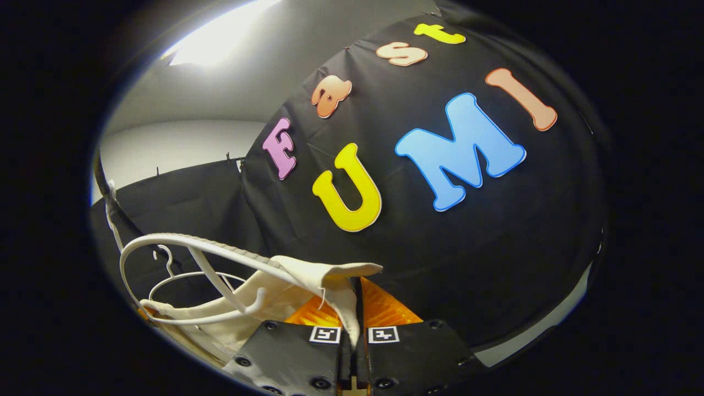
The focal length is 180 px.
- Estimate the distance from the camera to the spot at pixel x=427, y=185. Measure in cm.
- Approx. 47.0 cm.
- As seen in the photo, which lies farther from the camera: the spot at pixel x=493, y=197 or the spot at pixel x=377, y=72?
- The spot at pixel x=377, y=72.
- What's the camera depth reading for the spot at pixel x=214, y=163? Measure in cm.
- Approx. 93.1 cm.
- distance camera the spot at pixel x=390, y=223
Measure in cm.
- Approx. 53.0 cm.
